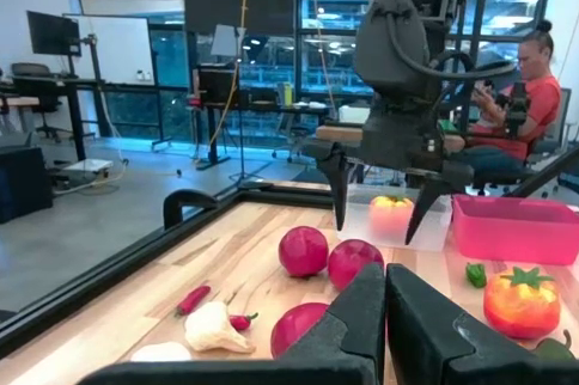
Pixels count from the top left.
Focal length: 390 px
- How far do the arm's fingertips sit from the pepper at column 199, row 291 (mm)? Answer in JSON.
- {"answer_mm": 389}
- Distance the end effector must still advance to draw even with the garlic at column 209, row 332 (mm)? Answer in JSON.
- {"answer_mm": 196}
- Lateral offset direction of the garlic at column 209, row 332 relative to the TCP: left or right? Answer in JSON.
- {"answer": "left"}
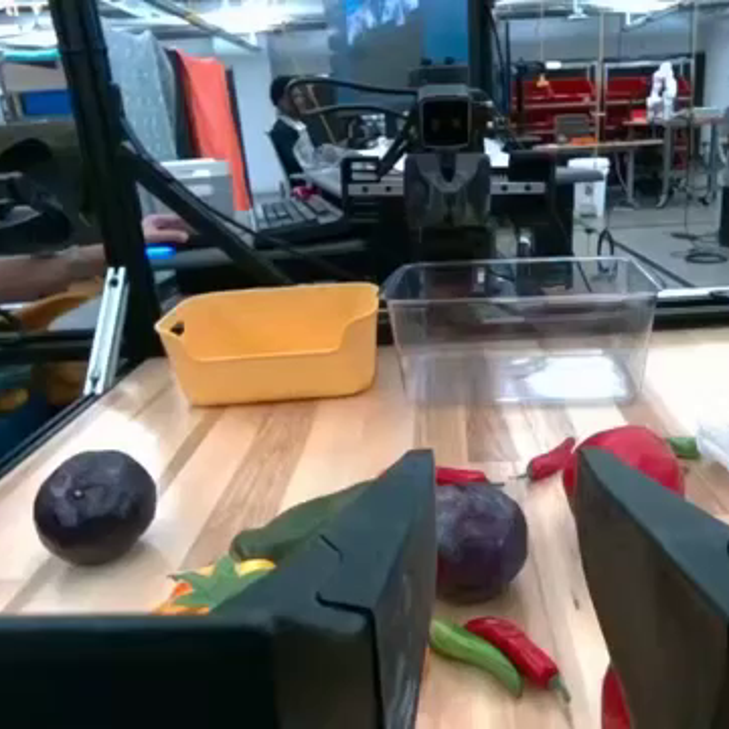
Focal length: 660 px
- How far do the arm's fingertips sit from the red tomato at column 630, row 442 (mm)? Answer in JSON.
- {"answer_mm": 274}
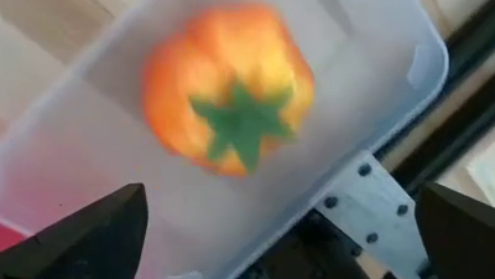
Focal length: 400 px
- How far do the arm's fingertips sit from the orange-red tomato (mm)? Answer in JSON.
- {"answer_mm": 71}
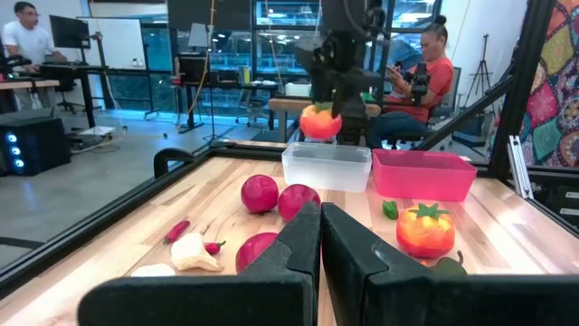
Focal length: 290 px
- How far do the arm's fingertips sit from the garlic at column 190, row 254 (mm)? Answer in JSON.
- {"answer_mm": 290}
